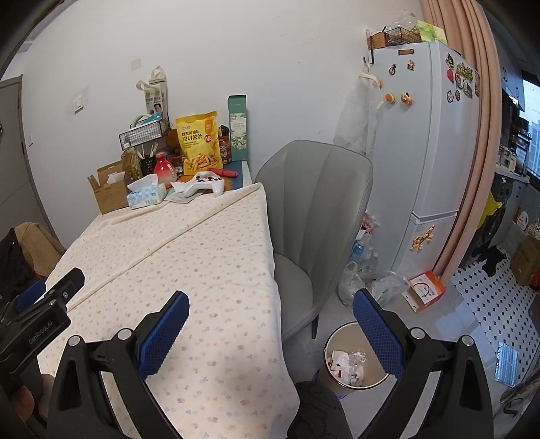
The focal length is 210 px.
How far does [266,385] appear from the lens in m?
0.222

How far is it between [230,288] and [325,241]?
0.381 metres

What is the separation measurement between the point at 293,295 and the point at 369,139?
948 mm

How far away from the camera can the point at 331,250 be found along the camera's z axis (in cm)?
59.1

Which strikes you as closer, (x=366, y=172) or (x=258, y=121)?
(x=366, y=172)

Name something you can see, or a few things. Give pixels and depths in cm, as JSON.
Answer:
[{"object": "grey chair", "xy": [317, 209], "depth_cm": 68.6}, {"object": "bin", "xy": [341, 341], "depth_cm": 65.7}]

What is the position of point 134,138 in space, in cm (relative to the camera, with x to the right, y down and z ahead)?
(-69.3, -47.8, 81.5)

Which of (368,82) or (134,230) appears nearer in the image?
(134,230)

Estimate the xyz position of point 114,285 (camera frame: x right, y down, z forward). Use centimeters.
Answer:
(-35.4, 12.2, 36.2)

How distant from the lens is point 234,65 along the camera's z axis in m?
0.810

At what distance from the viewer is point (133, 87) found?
739 millimetres

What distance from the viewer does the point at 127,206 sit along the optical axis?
67.6cm

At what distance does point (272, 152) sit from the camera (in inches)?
43.82

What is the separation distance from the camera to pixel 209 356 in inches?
10.14

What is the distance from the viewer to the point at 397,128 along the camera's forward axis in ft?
2.637

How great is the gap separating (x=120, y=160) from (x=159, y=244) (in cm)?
48.5

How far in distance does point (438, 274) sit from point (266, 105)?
1.557m

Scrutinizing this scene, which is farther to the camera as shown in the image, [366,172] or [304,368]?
[304,368]
